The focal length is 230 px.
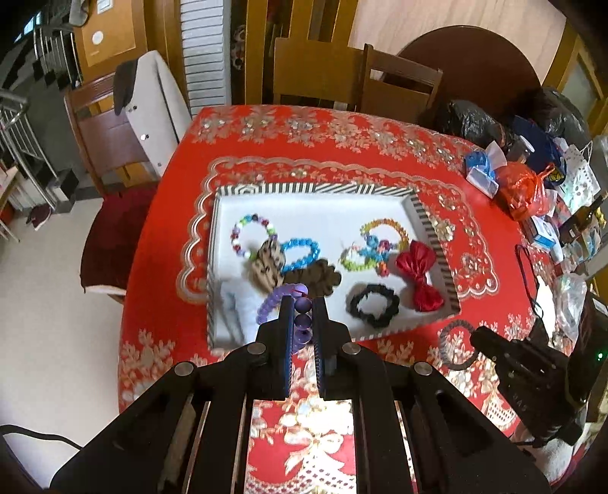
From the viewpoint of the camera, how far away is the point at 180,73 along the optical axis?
709mm

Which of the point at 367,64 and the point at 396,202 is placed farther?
the point at 367,64

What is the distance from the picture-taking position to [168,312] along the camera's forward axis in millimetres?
257

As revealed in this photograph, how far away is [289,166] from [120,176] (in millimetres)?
1249

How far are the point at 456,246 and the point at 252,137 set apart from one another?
46.2 centimetres

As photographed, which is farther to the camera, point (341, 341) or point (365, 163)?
point (365, 163)

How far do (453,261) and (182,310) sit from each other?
1.426ft

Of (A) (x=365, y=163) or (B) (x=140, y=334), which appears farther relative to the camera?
(A) (x=365, y=163)

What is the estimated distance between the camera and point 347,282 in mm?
308

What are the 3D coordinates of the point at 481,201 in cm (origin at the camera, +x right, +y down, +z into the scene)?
(46.2, -11.9, 46.1)

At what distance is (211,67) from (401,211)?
97.7 centimetres

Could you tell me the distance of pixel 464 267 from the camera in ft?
1.149

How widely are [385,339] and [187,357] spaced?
24.8 cm

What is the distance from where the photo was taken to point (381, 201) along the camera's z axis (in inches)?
15.38

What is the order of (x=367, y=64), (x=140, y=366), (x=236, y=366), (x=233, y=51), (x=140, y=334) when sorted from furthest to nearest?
(x=233, y=51), (x=367, y=64), (x=140, y=334), (x=140, y=366), (x=236, y=366)

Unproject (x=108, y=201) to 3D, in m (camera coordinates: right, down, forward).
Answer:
(-0.775, -0.189, 0.694)

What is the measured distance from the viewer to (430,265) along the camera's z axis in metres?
0.314

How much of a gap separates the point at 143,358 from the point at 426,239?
17.52 inches

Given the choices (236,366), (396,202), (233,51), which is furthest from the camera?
(233,51)

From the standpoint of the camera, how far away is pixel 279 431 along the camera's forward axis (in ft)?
0.675

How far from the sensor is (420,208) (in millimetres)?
357

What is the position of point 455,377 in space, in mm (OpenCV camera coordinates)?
(227, 190, 252)

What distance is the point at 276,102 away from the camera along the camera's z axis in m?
0.883
